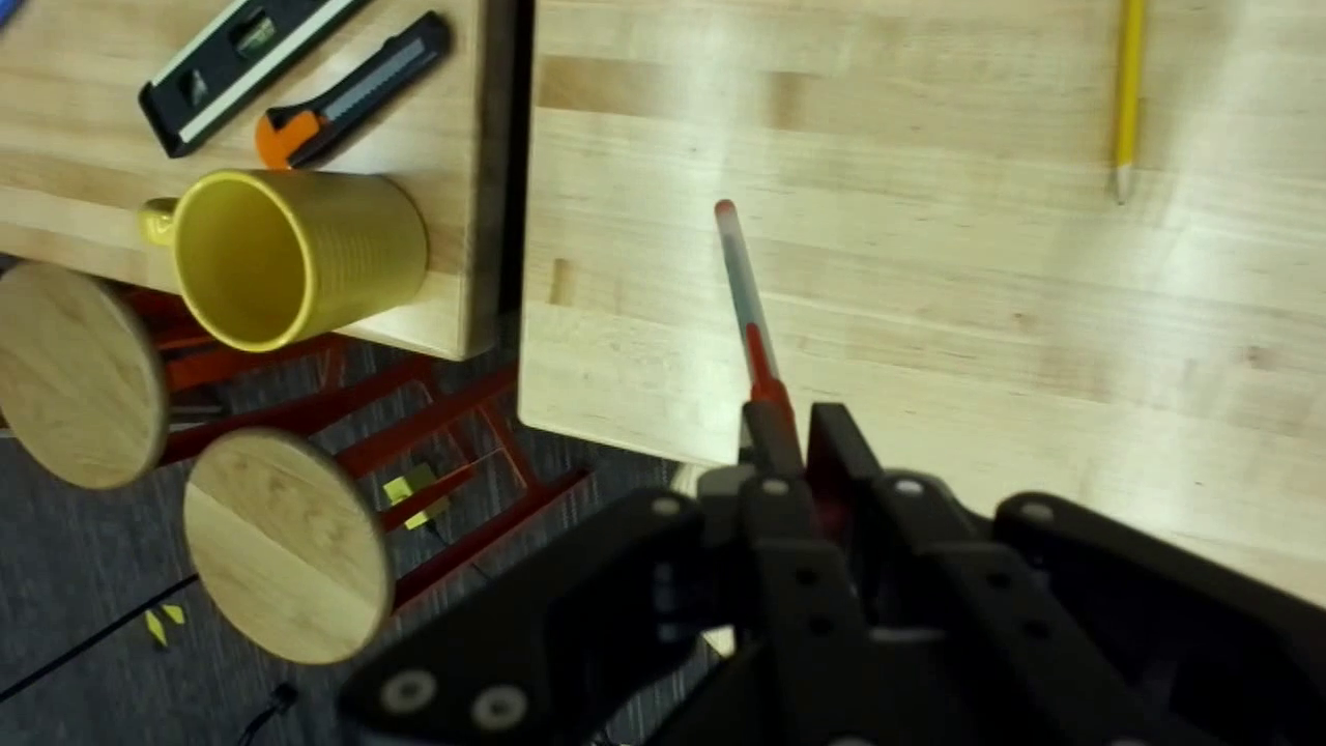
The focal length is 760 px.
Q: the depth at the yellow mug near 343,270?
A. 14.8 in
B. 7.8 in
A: A. 14.8 in
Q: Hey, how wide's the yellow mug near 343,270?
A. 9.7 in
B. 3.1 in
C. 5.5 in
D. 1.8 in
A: B. 3.1 in
